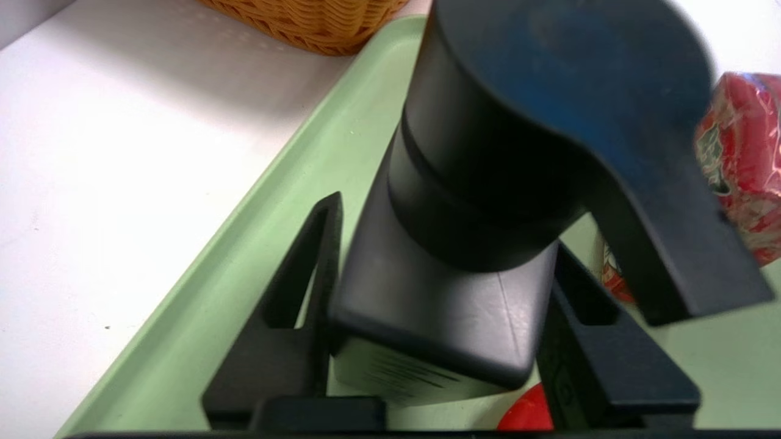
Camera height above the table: 16 centimetres
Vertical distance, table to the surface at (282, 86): 0 centimetres
